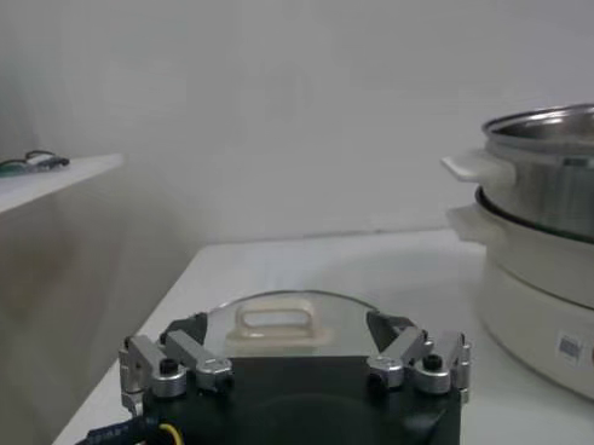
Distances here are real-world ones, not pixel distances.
1. How much distance lies between the spot at (128, 311) and the spot at (149, 100), point to point? Answer in a sentence.
Measured point to point, the spot at (128, 311) and the spot at (149, 100) are 45.8 centimetres apart.
2. How far into the scene is the spot at (188, 201), counting from the camera? Answer in a sentence.
The z-distance from the camera to the spot at (188, 201) is 76.9 centimetres.
3. How far does the spot at (172, 185) sit from the spot at (188, 201)? Answer in a sentence.
The 3D distance between the spot at (188, 201) and the spot at (172, 185) comes to 4.3 centimetres.
4. need distance the spot at (460, 35) to the spot at (93, 348)
Answer in a sentence.
A straight line from the spot at (460, 35) to the spot at (93, 348) would be 97.9 centimetres long.
5. Which one is closer to the lens, the spot at (93, 348) or the spot at (172, 185), in this image? Answer in a sentence.
Of the two, the spot at (93, 348) and the spot at (172, 185), the one nearest the camera is the spot at (172, 185).
